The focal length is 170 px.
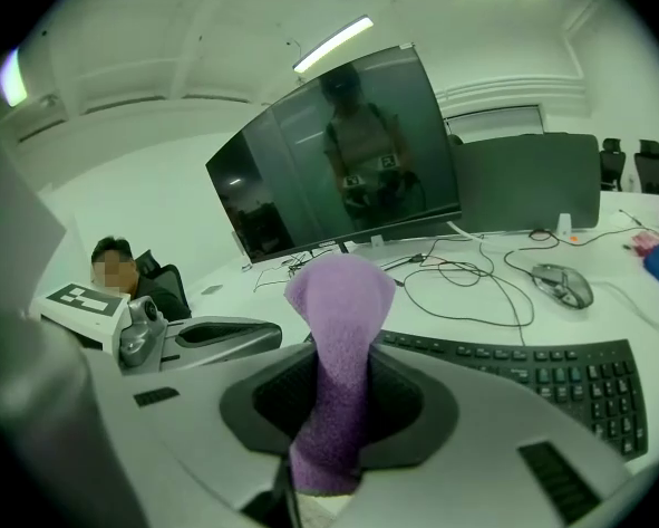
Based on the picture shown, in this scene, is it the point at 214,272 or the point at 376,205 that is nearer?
the point at 376,205

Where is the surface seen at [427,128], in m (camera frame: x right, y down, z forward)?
(0.173, -0.245, 0.224)

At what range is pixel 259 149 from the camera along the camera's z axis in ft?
1.143

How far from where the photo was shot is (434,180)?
266mm

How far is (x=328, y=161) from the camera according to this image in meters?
0.319

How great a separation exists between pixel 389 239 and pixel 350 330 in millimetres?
514

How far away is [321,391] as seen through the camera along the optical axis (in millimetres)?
81

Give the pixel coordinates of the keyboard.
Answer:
[549, 376]

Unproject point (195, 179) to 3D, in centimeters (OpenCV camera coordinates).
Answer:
(-179.2, -110.8, 178.3)

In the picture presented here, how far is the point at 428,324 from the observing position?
221 millimetres

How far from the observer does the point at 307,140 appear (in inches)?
12.12

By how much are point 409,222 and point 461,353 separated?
10.33 inches

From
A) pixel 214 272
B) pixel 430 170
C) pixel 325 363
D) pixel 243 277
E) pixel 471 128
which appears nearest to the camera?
pixel 325 363

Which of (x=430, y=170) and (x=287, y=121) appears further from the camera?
(x=287, y=121)

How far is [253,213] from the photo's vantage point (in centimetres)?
45.3

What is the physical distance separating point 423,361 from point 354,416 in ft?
0.171

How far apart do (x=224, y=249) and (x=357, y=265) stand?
243.9 cm

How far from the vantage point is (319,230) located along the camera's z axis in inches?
16.14

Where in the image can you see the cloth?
(340, 355)
